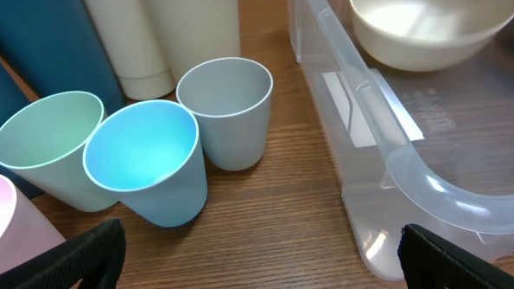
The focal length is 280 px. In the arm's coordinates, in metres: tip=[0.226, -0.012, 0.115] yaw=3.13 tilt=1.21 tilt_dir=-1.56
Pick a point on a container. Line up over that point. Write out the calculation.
Container: pixel (22, 234)
Spot straight below the gripper: below the picture
Offset right in the picture ≈ -0.139 m
Offset up in the picture ≈ 0.024 m
Picture right, in the arm's axes = (cos(yaw), sin(yaw)) = (cos(3.13), sin(3.13)) = (-1.000, 0.012)
Picture up, in the arm's axes = (-sin(yaw), cos(yaw)) = (-0.012, -1.000)
Move = offset right × picture right + offset up × picture up = -0.139 × (-1.000, 0.012) + 0.024 × (-0.012, -1.000) = (0.139, -0.026) m
Target = tip + move = (0.226, -0.012) + (0.139, -0.026) = (0.365, -0.038) m
Distance to move = √(0.139² + (-0.026)²) = 0.141 m
Lined up before moving (within 0.02 m)? 0.141 ≥ 0.02, so no
